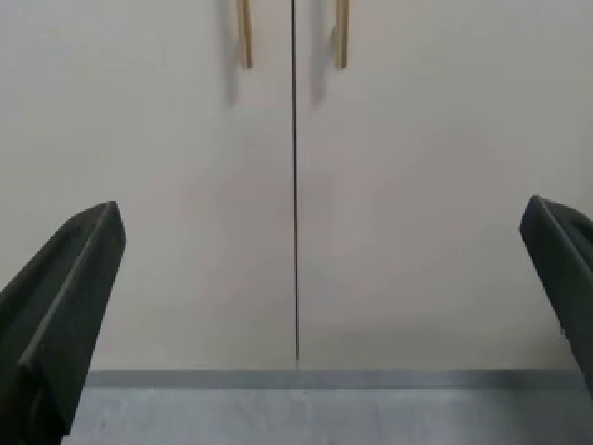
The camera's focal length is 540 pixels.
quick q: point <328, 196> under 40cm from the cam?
No.
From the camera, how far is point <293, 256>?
64.8cm.
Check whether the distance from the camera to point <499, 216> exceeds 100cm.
No.
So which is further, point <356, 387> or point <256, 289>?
Point <356, 387>.
